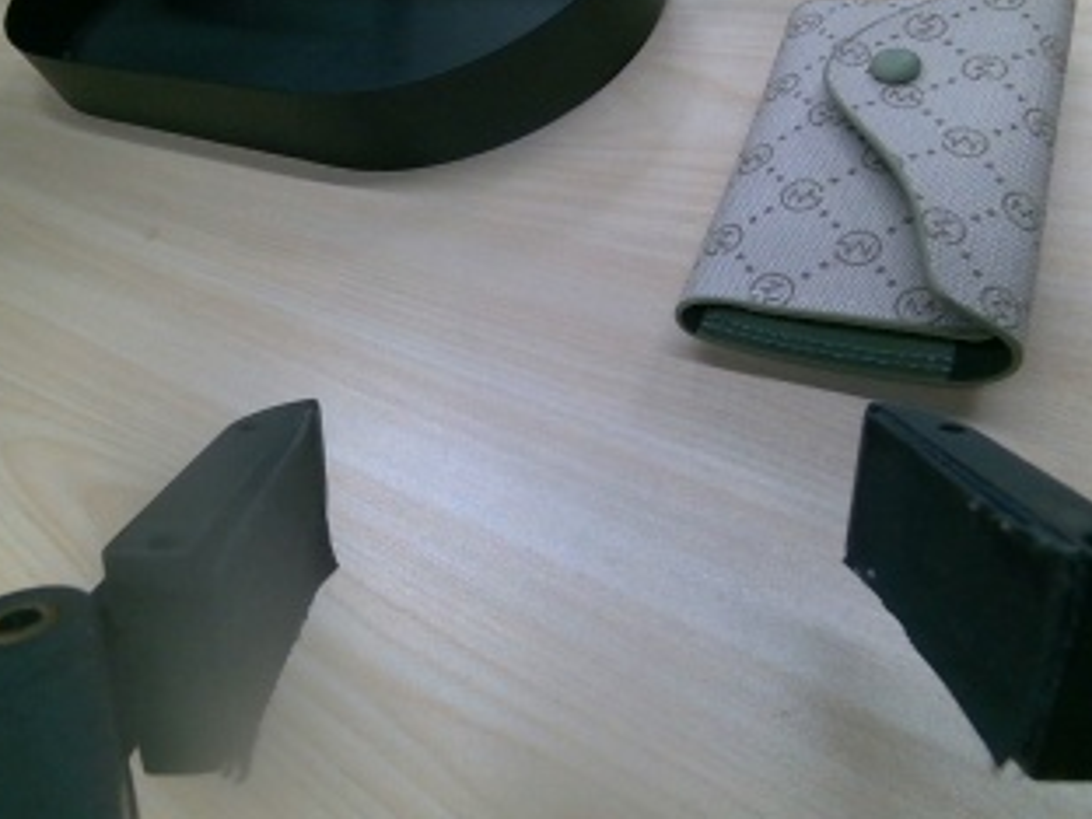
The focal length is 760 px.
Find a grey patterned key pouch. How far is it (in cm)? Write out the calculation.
Location: (862, 271)
Edge pixels: (747, 145), (1045, 188)
Size in pixels = sqrt((1045 - 747)**2 + (188 - 145)**2) = 301 px
Physical size ~ 6.0 cm
Distance from the camera = focal length * physical size / size in pixels = 760 * 6.0 / 301 = 15.1 cm
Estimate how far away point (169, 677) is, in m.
0.067
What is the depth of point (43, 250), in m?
0.268
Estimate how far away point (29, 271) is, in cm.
26.3
